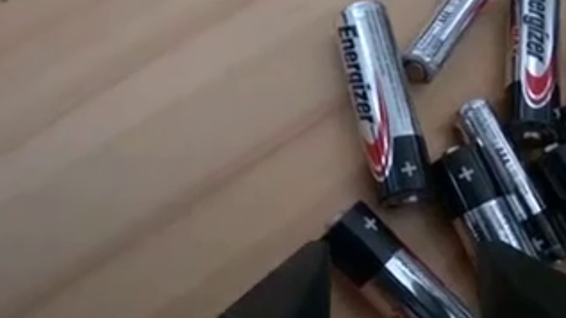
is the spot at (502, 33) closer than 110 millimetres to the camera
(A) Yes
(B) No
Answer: (B) No
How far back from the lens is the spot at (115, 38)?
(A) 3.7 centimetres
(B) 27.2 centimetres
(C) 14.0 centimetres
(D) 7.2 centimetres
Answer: (C) 14.0 centimetres
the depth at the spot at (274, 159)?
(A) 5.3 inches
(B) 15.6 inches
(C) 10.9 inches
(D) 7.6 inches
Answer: (A) 5.3 inches
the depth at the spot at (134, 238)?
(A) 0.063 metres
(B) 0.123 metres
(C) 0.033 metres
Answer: (B) 0.123 metres
